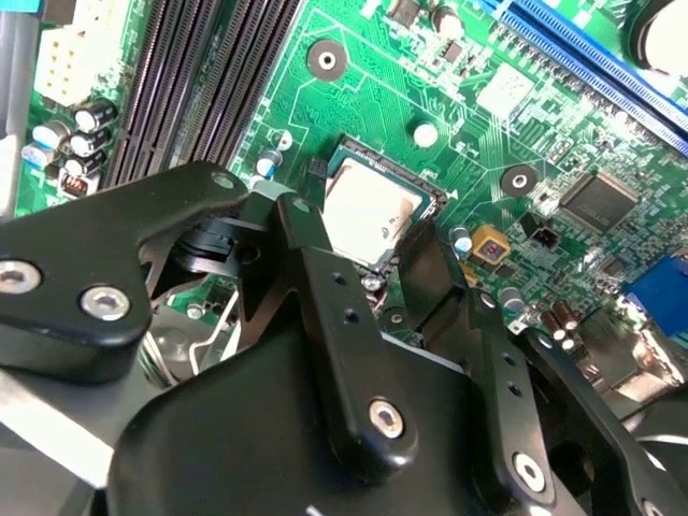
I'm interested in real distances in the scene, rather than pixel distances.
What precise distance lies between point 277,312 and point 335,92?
7.4 cm

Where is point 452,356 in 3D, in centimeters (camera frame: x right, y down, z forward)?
(2.7, 2.5, 10.5)

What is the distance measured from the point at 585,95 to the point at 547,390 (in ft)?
0.289

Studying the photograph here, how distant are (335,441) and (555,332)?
0.135 meters

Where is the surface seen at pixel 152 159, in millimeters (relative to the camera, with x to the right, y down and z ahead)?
(-64, -33, 144)

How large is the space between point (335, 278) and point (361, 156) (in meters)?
0.062

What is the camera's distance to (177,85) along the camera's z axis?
12.8 centimetres

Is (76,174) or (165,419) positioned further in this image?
(76,174)

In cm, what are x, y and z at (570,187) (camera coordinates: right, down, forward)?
(7.8, -2.3, 14.5)

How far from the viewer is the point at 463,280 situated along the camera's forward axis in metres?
0.128

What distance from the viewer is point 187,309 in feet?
0.608

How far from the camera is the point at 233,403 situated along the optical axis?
62 millimetres

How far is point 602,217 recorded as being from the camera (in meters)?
0.149

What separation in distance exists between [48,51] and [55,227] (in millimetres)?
82

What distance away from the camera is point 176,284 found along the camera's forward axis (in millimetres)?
97

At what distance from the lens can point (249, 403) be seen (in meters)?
0.063

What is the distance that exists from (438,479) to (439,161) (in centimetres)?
10.3

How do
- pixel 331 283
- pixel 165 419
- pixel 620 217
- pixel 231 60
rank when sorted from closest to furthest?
pixel 165 419 → pixel 331 283 → pixel 231 60 → pixel 620 217

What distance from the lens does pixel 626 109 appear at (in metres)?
0.119

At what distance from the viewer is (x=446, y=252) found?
137 mm

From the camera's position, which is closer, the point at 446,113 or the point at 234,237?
the point at 234,237

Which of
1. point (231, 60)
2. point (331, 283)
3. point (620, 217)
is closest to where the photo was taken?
point (331, 283)

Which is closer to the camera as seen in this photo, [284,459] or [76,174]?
[284,459]
